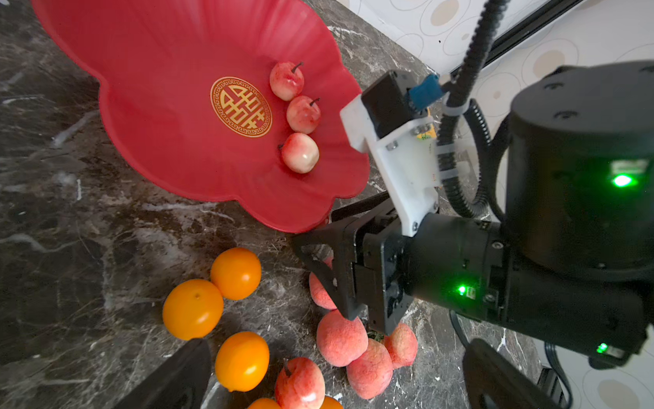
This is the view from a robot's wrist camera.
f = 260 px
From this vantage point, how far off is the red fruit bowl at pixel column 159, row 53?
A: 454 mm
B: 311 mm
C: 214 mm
C
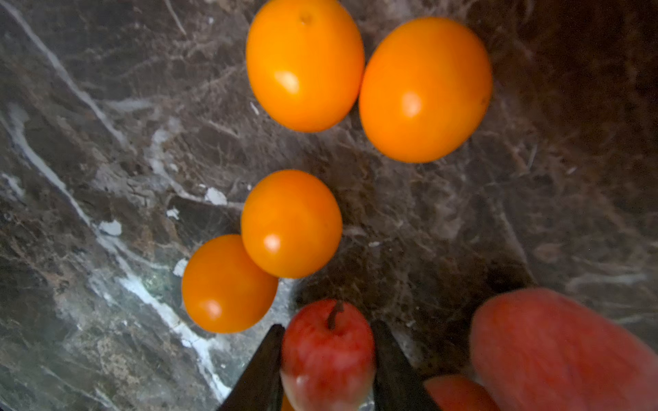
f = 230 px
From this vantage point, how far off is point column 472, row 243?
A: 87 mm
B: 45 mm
A
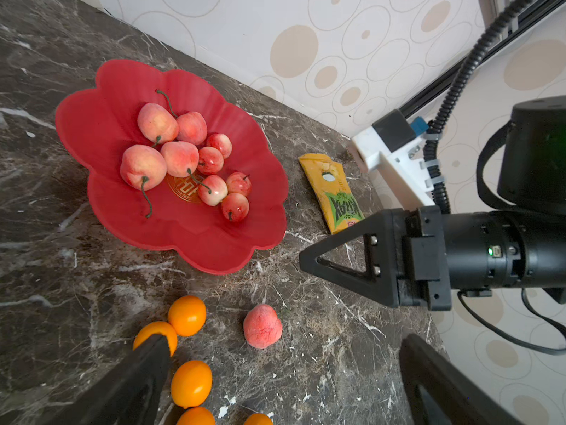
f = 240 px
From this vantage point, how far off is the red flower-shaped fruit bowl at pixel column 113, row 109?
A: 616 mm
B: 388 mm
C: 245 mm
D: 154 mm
C
